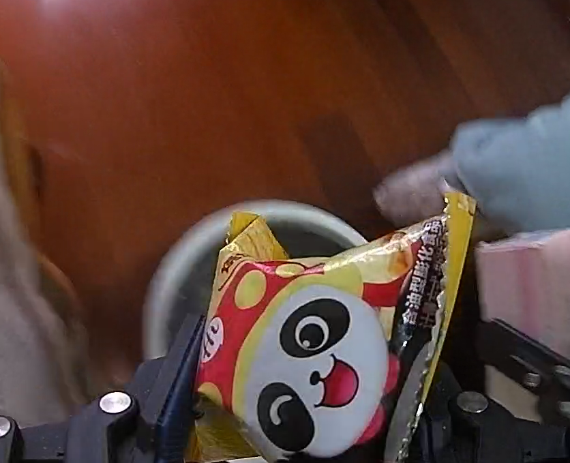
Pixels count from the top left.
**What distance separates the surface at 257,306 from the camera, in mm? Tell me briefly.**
The surface at 257,306 is at a depth of 97 mm.

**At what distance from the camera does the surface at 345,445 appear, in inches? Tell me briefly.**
In camera coordinates, the surface at 345,445 has a depth of 3.1 in.

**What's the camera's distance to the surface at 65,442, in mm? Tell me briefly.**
Seen from the camera, the surface at 65,442 lies at a depth of 69 mm.

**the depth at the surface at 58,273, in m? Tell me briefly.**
From where the picture was taken, the surface at 58,273 is about 0.429 m away.

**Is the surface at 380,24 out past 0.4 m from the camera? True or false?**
true

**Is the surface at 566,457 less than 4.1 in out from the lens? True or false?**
true

